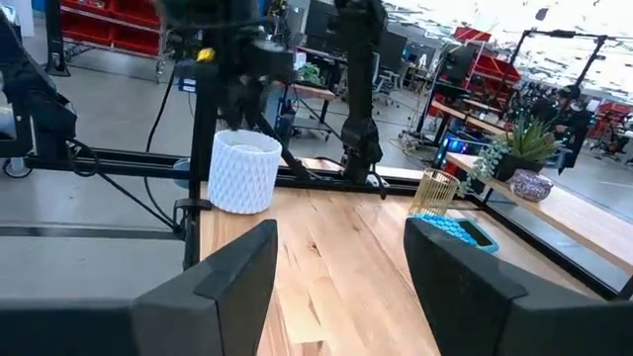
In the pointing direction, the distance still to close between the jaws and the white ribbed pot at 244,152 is 15.7 inches.
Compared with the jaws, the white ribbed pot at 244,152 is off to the left.
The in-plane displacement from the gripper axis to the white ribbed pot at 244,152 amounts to 4.9 inches left and 3.5 inches down.
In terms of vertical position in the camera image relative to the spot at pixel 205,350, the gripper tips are further up.
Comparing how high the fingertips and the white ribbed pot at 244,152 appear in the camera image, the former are lower.
